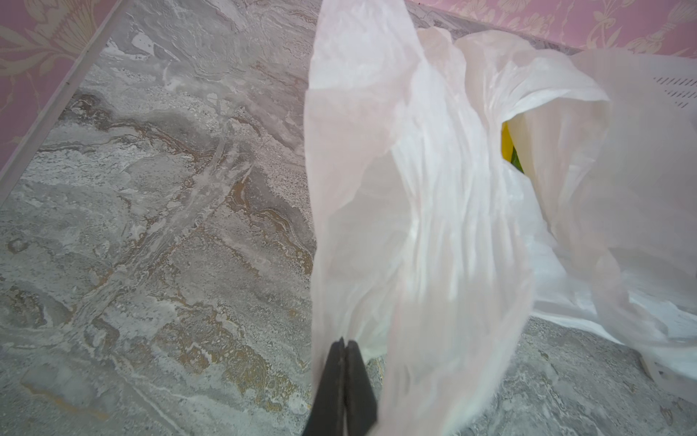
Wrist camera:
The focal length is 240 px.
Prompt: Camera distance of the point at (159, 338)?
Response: Around 20.1 centimetres

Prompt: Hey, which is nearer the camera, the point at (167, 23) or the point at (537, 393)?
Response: The point at (537, 393)

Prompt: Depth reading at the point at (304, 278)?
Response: Around 23.5 centimetres

